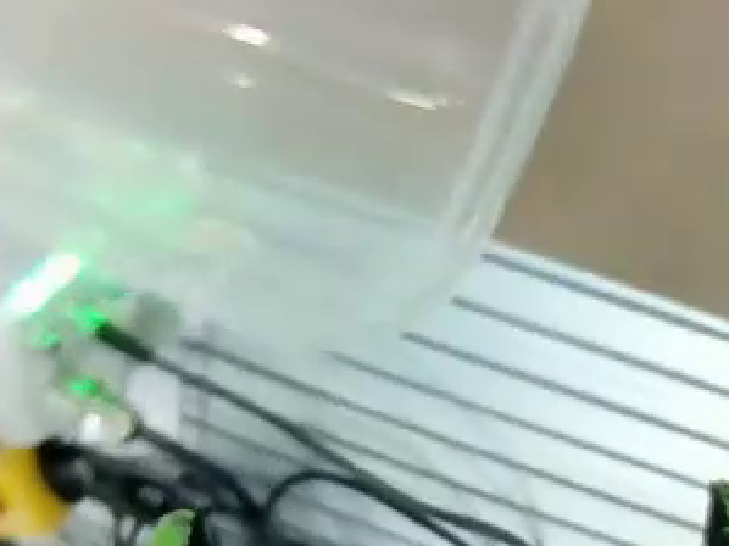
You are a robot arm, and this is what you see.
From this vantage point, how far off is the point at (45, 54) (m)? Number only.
0.300
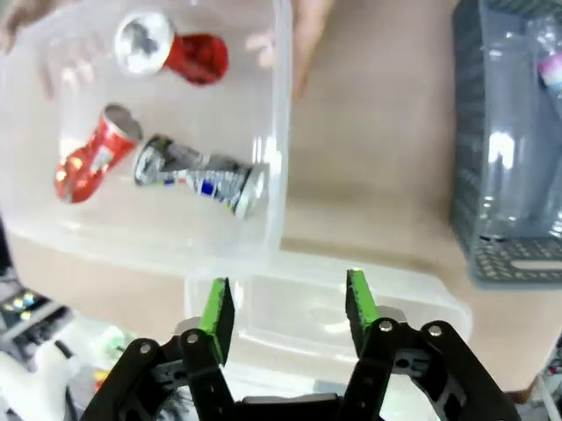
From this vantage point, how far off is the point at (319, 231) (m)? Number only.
0.398
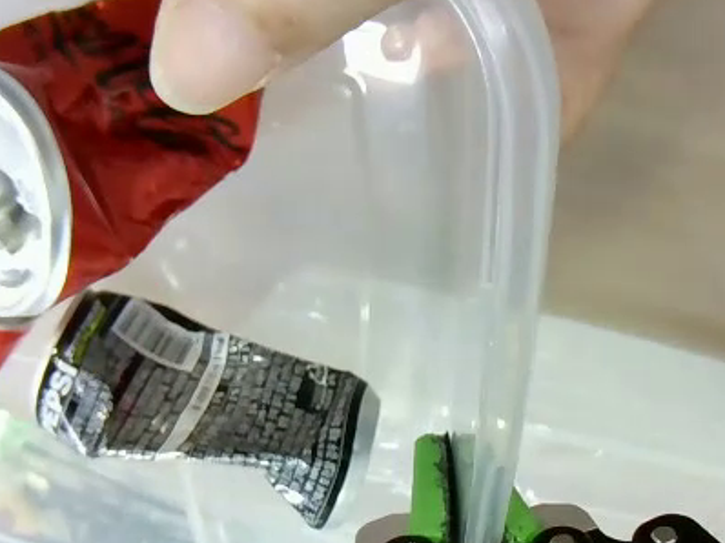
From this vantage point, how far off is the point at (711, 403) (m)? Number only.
0.261
